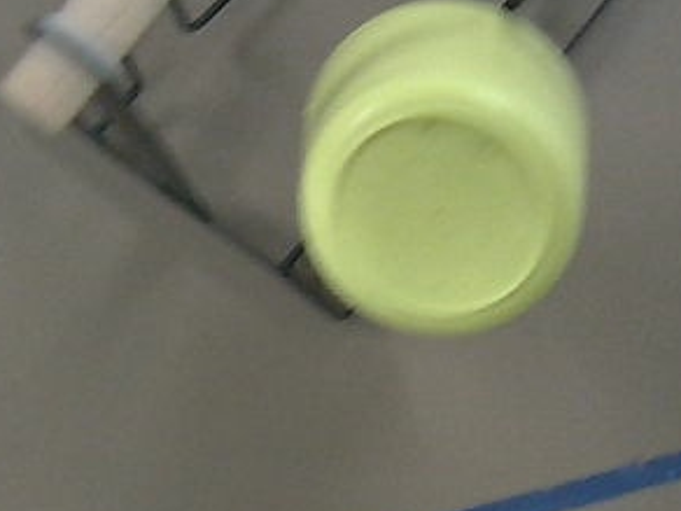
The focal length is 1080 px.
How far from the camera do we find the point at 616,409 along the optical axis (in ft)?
1.237

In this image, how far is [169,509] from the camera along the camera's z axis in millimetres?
367

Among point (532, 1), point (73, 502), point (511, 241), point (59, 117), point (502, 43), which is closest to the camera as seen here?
point (59, 117)

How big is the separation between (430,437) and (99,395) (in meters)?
0.116

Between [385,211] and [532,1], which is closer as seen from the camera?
[385,211]

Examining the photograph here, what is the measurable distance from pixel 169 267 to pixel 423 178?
0.172 meters

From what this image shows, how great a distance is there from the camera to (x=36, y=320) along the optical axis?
373 mm

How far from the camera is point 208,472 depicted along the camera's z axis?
1.212 feet

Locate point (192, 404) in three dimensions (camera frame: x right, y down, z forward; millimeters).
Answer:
(-51, 52, 372)

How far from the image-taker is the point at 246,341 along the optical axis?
375 mm

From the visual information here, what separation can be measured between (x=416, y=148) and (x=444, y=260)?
2.4cm

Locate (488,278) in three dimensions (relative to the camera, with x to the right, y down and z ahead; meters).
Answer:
(0.031, 0.005, 0.227)

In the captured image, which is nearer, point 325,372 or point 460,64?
point 460,64

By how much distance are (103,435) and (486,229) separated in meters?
0.195

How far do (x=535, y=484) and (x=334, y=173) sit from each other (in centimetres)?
18.9

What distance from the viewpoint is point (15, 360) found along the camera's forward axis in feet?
1.219

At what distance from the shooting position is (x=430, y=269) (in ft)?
0.750

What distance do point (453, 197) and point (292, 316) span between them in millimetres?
161

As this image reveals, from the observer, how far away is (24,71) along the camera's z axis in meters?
0.201

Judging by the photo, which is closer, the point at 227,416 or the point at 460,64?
the point at 460,64

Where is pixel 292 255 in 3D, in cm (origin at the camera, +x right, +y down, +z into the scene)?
(-1.6, 0.0, 37.2)

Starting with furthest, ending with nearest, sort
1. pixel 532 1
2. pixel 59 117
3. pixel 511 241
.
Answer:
pixel 532 1 > pixel 511 241 > pixel 59 117

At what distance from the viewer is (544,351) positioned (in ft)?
1.242
